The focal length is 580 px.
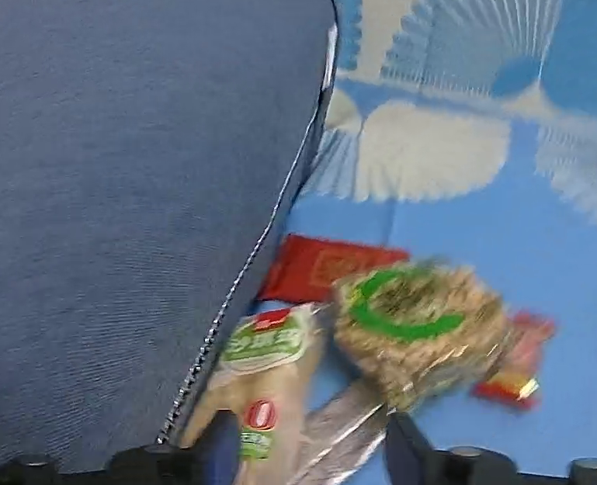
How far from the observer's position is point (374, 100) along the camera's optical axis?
51.0 cm

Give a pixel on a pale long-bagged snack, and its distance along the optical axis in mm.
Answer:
[252, 388], 229 mm

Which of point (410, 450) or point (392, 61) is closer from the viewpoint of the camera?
point (410, 450)

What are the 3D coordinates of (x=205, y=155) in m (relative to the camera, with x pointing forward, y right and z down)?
(0.218, -0.036, -0.033)

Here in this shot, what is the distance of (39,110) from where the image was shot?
0.15 meters

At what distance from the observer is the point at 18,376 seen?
113 millimetres

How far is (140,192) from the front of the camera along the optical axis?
6.84 inches

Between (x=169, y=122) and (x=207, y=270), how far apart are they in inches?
2.40

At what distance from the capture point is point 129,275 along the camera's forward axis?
161 mm

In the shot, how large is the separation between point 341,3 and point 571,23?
20.9 cm

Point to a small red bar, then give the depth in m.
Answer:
(513, 365), 0.272 m

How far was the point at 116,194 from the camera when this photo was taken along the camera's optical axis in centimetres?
16.2

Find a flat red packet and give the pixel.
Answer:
(331, 268)

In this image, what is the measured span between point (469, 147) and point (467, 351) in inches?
11.52

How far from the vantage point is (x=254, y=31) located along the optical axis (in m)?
0.30

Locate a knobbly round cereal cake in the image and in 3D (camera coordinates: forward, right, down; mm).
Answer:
[416,327], at (253, 53, 37)

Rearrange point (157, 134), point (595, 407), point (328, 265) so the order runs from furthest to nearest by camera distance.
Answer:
1. point (328, 265)
2. point (595, 407)
3. point (157, 134)

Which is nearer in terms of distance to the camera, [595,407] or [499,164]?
[595,407]

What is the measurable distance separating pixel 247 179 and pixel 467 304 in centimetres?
12.1

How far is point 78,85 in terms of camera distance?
0.568 ft

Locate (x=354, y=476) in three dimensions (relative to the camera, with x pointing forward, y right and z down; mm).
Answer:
(227, 23, 97)
